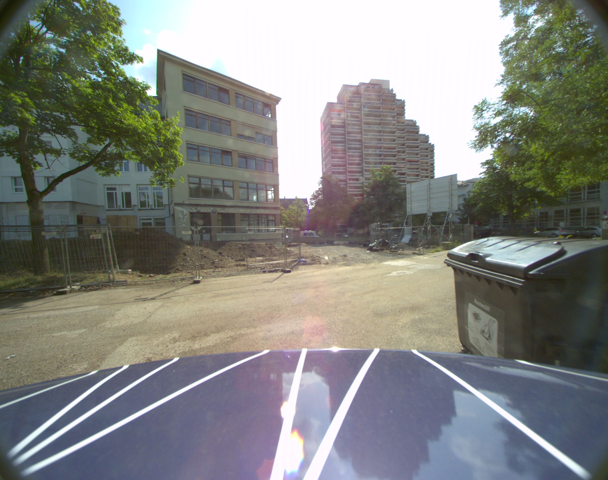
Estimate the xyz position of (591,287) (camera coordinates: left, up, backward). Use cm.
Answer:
(-173, -27, -129)

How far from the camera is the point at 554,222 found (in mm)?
34908

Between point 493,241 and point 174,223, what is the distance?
153ft

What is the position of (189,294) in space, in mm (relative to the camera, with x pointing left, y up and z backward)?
(3538, -1584, -6540)

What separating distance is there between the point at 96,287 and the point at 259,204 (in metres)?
23.2

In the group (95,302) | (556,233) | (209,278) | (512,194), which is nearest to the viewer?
(95,302)

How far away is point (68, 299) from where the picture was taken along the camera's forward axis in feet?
19.9

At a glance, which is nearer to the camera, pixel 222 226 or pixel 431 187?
pixel 431 187

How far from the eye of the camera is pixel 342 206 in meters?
37.1

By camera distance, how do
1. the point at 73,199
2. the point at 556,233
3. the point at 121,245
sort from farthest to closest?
the point at 556,233 > the point at 73,199 > the point at 121,245

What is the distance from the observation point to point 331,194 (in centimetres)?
4020

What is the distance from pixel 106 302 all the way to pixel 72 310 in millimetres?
668

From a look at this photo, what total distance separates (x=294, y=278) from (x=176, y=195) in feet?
70.2

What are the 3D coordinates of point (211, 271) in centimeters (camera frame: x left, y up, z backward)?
(450, -138, -1030)

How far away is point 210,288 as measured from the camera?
23.8 ft

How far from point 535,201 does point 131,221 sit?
55.5 m

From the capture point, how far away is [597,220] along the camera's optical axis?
35226 millimetres

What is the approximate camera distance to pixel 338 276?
28.7 ft

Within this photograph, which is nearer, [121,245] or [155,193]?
[121,245]

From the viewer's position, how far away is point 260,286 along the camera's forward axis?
24.4ft

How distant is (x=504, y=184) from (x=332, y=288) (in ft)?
122

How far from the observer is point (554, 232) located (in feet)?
115

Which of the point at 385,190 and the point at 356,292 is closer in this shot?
the point at 356,292
